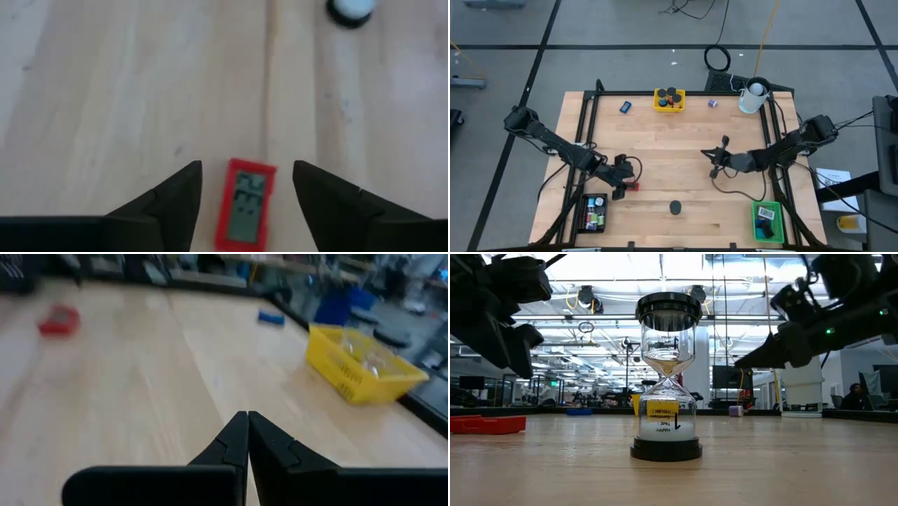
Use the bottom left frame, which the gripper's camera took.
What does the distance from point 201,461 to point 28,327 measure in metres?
0.372

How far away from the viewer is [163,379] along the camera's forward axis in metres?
0.281

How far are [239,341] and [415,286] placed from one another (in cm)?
525.1

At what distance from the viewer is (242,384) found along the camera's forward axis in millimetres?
308

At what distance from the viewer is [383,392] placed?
318 millimetres

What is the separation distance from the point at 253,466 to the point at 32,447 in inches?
7.44

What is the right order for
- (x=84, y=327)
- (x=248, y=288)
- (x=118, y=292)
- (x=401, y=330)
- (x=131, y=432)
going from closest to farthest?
(x=131, y=432)
(x=401, y=330)
(x=84, y=327)
(x=118, y=292)
(x=248, y=288)

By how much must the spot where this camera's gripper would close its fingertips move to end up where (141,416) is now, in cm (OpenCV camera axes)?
(-9.6, 1.9, 11.8)

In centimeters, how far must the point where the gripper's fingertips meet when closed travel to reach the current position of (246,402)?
17.2

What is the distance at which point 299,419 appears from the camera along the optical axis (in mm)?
275

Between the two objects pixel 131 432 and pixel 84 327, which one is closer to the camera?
pixel 131 432

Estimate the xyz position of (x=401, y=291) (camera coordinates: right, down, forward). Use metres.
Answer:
(3.307, -1.664, 4.236)

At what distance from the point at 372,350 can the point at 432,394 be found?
245.5 centimetres

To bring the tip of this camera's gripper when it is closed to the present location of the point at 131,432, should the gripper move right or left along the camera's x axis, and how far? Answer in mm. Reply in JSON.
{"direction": "left", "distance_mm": 99}

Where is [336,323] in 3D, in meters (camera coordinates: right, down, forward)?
(1.296, -0.655, 2.639)

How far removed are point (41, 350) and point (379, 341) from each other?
430 millimetres

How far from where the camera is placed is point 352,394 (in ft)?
1.042

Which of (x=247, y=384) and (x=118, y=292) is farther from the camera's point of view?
(x=118, y=292)

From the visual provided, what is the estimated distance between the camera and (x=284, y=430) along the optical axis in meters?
0.257

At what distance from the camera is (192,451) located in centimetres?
20.9

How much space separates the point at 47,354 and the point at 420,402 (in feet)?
1.692

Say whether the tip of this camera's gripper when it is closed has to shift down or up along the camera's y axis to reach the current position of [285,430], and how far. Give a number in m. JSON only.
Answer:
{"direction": "down", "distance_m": 0.039}

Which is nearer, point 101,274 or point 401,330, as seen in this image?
point 401,330

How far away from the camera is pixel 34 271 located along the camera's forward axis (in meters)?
0.363

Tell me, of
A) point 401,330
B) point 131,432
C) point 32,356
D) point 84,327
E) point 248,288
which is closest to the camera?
point 131,432

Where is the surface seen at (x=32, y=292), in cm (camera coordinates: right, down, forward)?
(-32.9, -14.8, 38.3)

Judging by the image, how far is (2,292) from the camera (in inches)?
14.23
